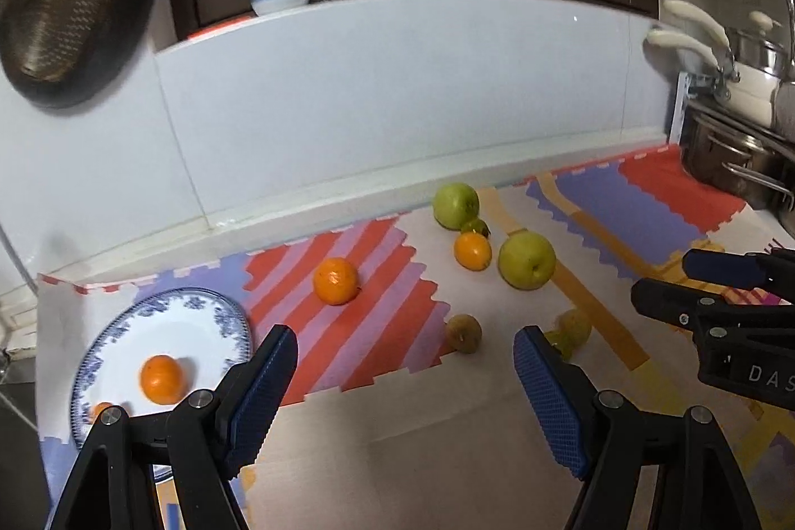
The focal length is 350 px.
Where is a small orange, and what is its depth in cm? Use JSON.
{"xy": [335, 279], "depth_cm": 28.3}
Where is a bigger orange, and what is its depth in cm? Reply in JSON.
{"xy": [163, 383], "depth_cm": 19.9}
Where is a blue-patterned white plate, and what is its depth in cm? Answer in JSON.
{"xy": [198, 328], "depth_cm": 27.6}
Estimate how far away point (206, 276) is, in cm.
33.3
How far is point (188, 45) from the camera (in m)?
0.24
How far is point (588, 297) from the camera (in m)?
0.27
